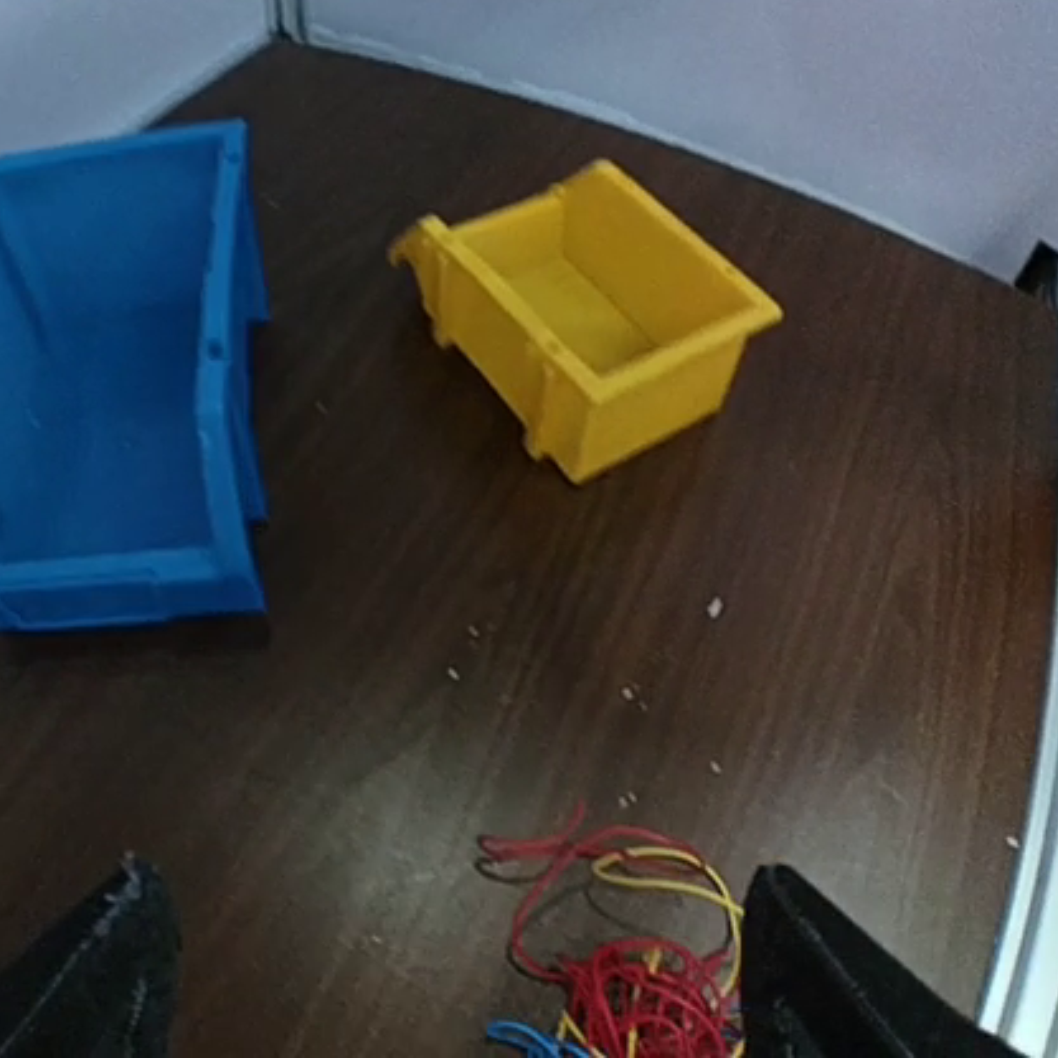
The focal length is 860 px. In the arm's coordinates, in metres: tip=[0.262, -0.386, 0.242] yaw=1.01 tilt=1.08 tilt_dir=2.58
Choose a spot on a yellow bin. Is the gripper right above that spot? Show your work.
Yellow bin: at (605, 320)
Going straight down, the gripper lands at: (447, 998)
Offset right in the image: about 0.087 m
Offset up in the image: about 0.351 m
Image right, in the arm's axes = (cos(yaw), sin(yaw)) = (cos(1.01), sin(1.01)) = (0.532, 0.847)
Image up, in the arm's axes = (-sin(yaw), cos(yaw)) = (-0.847, 0.532)
Move = offset right * image right + offset up * image up = 0.087 * (0.532, 0.847) + 0.351 * (-0.847, 0.532) = (-0.251, 0.260) m
Goal = tip + move = (0.262, -0.386) + (-0.251, 0.260) = (0.011, -0.126) m
Distance to move = sqrt((-0.251)^2 + 0.260^2) = 0.361 m
Lined up (within 0.02 m)? 0.361 >= 0.02, so no
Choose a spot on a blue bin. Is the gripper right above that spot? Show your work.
Blue bin: at (62, 455)
Going straight down, the gripper lands at: (447, 998)
Offset right in the image: about -0.205 m
Offset up in the image: about 0.246 m
Image right, in the arm's axes = (cos(yaw), sin(yaw)) = (cos(1.01), sin(1.01)) = (0.532, 0.847)
Image up, in the arm's axes = (-sin(yaw), cos(yaw)) = (-0.847, 0.532)
Move = offset right * image right + offset up * image up = -0.205 * (0.532, 0.847) + 0.246 * (-0.847, 0.532) = (-0.317, -0.043) m
Goal = tip + move = (0.262, -0.386) + (-0.317, -0.043) = (-0.055, -0.429) m
Distance to move = sqrt((-0.317)^2 + (-0.043)^2) = 0.320 m
Lined up (within 0.02 m)? 0.320 >= 0.02, so no
